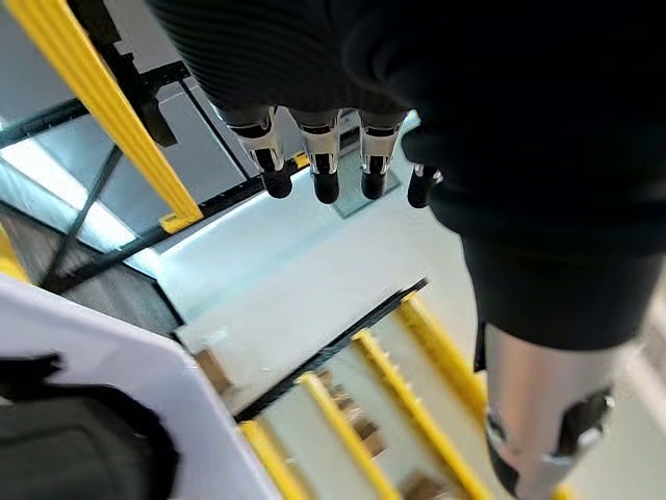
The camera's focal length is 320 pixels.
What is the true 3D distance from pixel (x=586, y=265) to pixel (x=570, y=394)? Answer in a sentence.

The 3D distance between pixel (x=586, y=265) and pixel (x=570, y=394) comes to 28 mm.

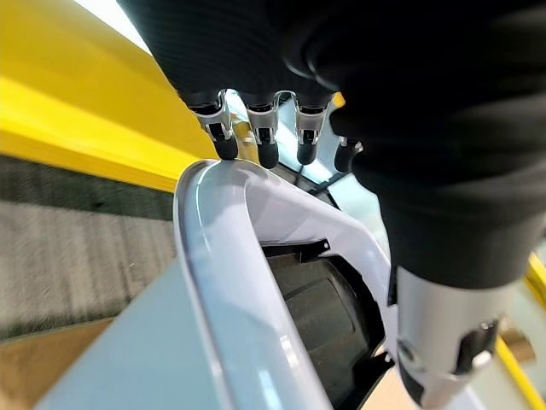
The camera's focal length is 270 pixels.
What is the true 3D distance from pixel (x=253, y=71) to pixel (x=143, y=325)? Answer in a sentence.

The 3D distance between pixel (x=253, y=71) and pixel (x=143, y=325) comes to 112 mm.

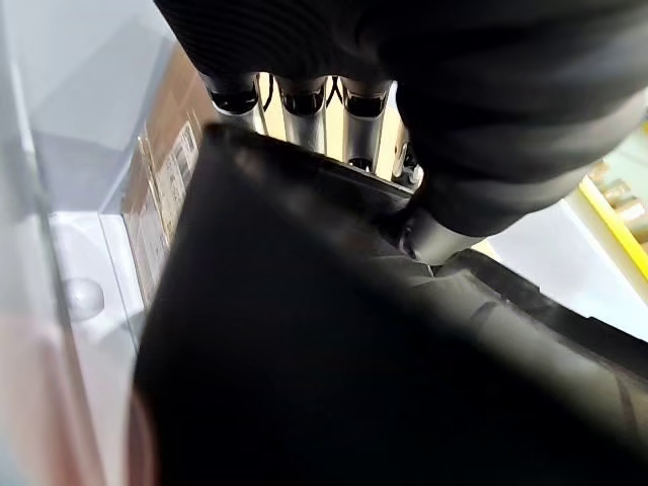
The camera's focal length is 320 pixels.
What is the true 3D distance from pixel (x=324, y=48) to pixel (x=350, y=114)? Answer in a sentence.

The 3D distance between pixel (x=324, y=48) and pixel (x=350, y=114) comes to 66 mm.

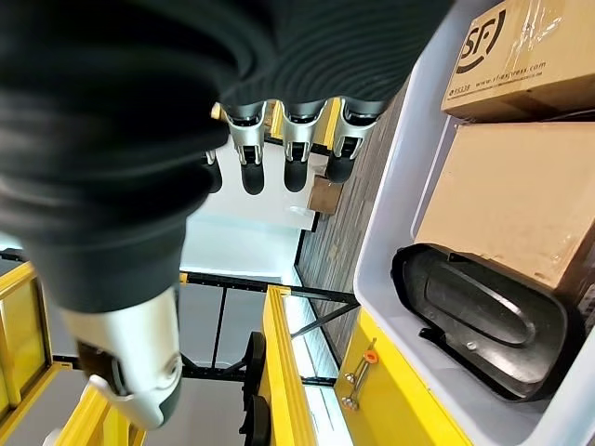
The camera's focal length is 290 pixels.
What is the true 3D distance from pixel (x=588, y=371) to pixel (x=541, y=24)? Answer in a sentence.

The 3D distance between pixel (x=588, y=371) and pixel (x=541, y=24) comes to 315 mm.

